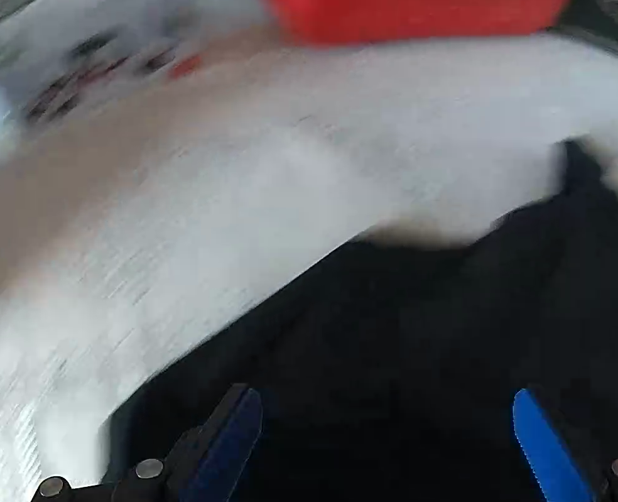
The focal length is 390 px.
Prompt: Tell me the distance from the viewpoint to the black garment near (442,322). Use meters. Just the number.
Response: 0.210

